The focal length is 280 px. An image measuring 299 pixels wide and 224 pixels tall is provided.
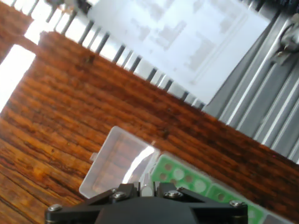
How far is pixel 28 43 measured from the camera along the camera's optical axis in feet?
1.862

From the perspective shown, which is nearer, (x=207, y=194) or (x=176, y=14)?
(x=207, y=194)

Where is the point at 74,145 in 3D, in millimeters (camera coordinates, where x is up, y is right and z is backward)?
(-67, -149, -562)

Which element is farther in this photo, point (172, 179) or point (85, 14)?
point (85, 14)

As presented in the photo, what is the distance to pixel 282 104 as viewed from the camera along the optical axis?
561mm

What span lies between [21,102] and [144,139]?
255 millimetres

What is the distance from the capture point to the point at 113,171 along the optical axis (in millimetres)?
556

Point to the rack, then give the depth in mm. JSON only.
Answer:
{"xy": [200, 186], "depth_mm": 414}

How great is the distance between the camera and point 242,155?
557 mm

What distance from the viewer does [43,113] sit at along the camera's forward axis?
56.4 centimetres

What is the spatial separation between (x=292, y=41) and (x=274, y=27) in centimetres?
6.2

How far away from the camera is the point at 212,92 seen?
560mm

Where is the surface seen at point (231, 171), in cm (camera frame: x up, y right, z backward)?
(-11.7, 16.2, -55.7)

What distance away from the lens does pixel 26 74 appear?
56.6cm

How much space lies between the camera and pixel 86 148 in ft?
1.844

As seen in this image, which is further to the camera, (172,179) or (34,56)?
(34,56)

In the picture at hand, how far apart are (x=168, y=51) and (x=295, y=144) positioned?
313mm

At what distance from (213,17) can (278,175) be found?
338mm
